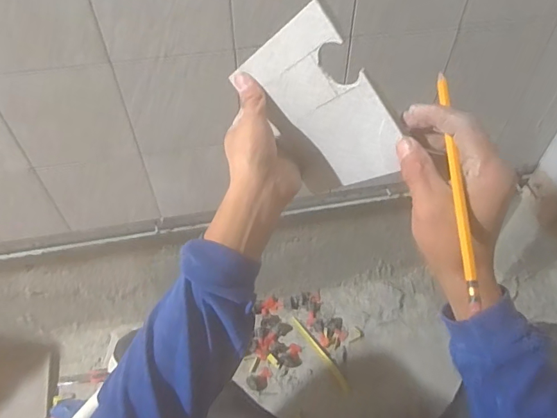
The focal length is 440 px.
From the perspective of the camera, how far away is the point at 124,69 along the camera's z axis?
547 millimetres

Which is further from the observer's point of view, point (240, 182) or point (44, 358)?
point (44, 358)

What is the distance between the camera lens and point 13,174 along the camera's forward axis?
2.130ft

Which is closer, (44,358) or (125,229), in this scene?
(125,229)

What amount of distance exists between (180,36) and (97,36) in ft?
0.309

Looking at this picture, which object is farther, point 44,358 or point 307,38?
point 44,358

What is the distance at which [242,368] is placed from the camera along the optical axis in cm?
98.8

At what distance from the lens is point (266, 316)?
1077 mm

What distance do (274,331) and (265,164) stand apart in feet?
2.439

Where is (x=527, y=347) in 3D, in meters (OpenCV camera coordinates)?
(0.175, 0.097, 0.309)

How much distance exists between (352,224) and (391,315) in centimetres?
28.9

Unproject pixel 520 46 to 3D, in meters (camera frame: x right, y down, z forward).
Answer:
(0.347, -0.233, 0.632)

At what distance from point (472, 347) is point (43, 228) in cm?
67.7

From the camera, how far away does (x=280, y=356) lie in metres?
1.007

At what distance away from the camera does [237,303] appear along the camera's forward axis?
0.374m

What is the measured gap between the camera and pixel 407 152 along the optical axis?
13.21 inches

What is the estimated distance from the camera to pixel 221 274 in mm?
372

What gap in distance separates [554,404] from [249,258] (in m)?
0.249

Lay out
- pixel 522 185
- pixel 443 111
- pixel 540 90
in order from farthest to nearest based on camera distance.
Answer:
pixel 522 185 > pixel 540 90 > pixel 443 111

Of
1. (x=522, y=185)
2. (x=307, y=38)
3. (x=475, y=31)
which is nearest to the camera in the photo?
(x=307, y=38)

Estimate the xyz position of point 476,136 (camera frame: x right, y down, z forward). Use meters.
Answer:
(0.136, -0.050, 0.303)

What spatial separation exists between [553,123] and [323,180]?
414mm

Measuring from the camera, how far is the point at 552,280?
113.1 cm
